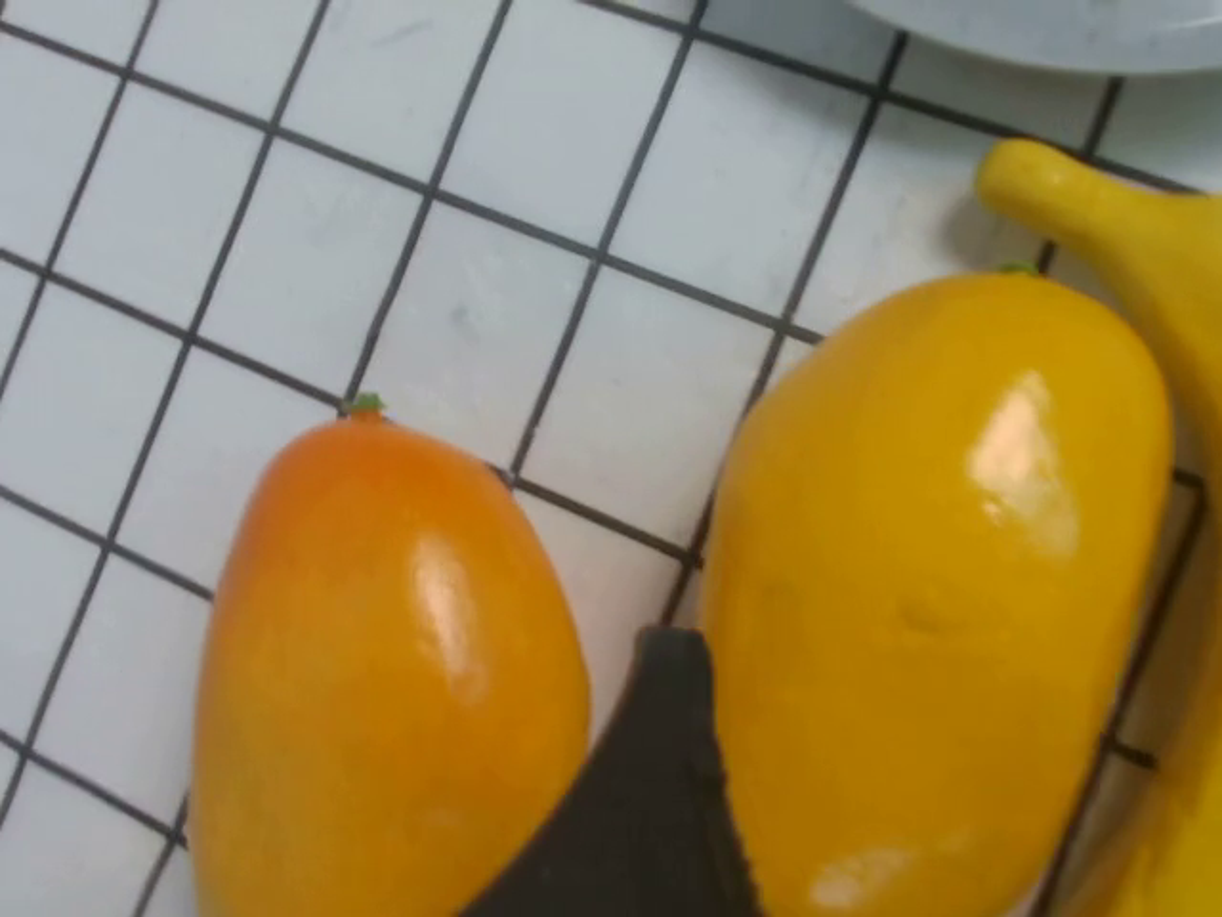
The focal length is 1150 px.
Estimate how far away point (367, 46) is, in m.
0.250
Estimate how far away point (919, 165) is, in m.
0.220
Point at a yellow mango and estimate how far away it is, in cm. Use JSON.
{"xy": [936, 575], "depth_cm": 15.0}
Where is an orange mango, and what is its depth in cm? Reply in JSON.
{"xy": [384, 669], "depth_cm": 17.5}
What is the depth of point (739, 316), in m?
0.226
